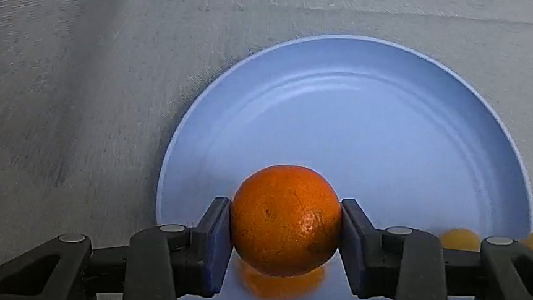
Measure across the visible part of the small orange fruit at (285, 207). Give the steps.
True size ≈ 3.4 cm
Edge pixels: (285, 165), (285, 276)
Apparent size = 276 - 165 = 111 px
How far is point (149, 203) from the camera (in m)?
0.225
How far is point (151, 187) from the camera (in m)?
0.231
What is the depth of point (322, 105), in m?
0.263
